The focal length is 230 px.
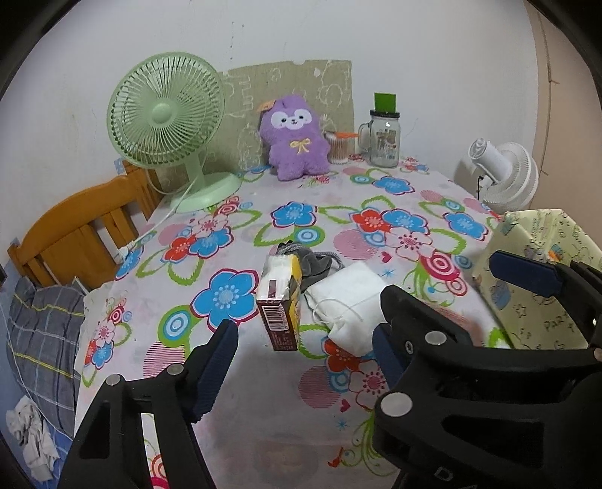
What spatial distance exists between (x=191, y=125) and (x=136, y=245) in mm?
244

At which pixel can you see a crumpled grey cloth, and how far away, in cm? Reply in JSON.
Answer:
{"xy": [314, 259], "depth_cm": 23.3}

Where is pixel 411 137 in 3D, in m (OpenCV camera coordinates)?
(0.341, -0.400, 0.601)

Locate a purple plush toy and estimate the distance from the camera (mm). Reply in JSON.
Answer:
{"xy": [295, 137], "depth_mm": 442}

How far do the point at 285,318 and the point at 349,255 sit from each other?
14.8cm

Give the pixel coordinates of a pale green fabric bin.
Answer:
(545, 301)

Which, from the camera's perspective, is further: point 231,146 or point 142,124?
point 231,146

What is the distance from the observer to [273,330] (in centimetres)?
17.2

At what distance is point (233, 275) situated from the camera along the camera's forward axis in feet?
0.910

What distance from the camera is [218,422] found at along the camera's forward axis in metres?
0.148

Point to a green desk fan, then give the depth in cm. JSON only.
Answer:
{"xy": [165, 112], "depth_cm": 26.0}

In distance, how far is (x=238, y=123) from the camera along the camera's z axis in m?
0.497

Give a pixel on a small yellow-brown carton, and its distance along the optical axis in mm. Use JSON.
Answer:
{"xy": [280, 296], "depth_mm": 153}

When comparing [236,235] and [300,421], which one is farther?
[236,235]

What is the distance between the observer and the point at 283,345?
189mm

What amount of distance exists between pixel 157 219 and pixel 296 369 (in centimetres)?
43.7

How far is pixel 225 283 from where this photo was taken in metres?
0.268

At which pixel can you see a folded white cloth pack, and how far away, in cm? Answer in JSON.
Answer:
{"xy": [347, 301], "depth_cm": 19.6}

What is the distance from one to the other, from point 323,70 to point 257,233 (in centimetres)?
47.6

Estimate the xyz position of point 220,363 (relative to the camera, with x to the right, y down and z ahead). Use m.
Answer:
(-0.037, 0.045, 0.092)

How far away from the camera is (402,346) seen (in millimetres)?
75

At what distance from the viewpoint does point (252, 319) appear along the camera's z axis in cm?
22.7

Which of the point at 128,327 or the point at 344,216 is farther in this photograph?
the point at 344,216
